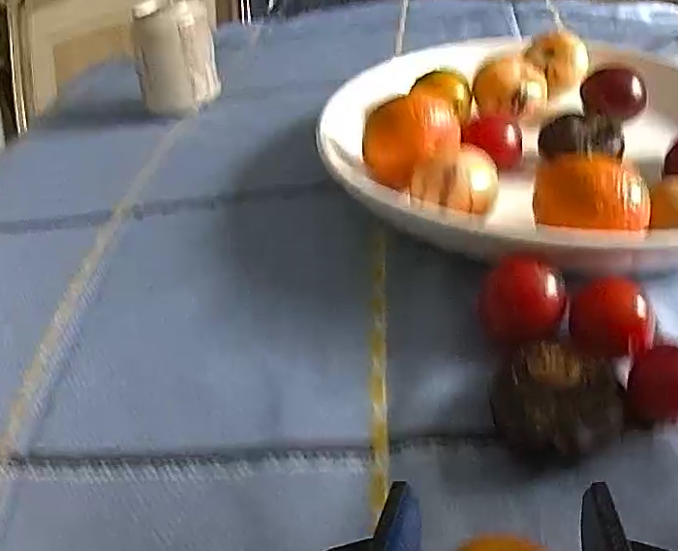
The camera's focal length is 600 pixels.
Determine whether the blue checked tablecloth at x=161, y=320 is located at a distance greater than 0.5 meters from the camera. Return JSON.
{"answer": false}

Distance from the pale can at x=175, y=53 to the blue checked tablecloth at x=161, y=320, in metres? Return JSON.
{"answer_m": 0.255}

Between the pale can at x=175, y=53 and the spot at pixel x=483, y=38, what's closest to the camera? Return JSON.
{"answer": "pale can at x=175, y=53"}

What distance is the spot at pixel x=49, y=47 from the camera at, in metres? Return JSON.
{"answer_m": 1.302}

Of the two, the spot at pixel x=221, y=274 and the spot at pixel x=659, y=357, which is closest to the camera? Return JSON.
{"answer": "spot at pixel x=659, y=357"}

Depth to the spot at pixel x=363, y=366, please. Measure in metres. Return JSON.
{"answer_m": 0.216}

Can you tell how far the spot at pixel x=163, y=268 is from the camera, in metres? Return JSON.
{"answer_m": 0.288}

